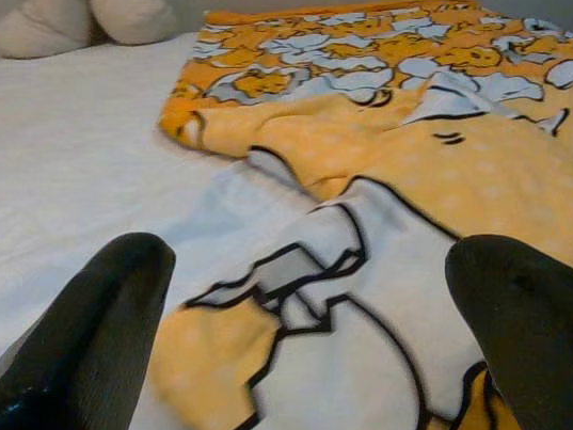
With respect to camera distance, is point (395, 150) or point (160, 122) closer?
point (395, 150)

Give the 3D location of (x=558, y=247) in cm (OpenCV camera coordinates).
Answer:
(14.8, 1.7, 23.7)

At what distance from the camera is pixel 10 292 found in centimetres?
32.2

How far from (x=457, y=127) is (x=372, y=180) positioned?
9.2 cm

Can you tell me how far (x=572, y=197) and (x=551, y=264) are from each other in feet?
0.733

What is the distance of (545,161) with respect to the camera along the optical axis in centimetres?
29.6

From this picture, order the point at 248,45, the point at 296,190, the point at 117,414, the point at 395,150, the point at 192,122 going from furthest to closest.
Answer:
the point at 248,45 > the point at 192,122 > the point at 296,190 > the point at 395,150 > the point at 117,414

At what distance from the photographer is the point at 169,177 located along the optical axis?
1.500 feet

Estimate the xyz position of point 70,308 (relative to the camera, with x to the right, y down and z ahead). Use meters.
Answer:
(-0.034, 0.015, 0.067)

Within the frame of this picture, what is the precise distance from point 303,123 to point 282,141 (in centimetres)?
3.4

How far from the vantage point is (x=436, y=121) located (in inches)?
13.60

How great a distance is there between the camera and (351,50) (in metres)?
0.845

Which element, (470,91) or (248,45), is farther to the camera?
(248,45)

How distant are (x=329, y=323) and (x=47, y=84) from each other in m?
0.836

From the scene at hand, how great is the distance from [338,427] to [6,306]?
0.253m

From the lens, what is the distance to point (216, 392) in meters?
0.230

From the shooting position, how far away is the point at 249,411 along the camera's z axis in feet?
0.732

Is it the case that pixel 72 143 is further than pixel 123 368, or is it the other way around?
pixel 72 143

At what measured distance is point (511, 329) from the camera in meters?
0.082

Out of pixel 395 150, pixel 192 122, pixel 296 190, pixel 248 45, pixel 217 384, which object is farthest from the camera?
pixel 248 45

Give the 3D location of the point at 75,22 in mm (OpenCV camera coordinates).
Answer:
(-538, -490, 1085)

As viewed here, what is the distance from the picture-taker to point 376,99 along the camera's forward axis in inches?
18.88
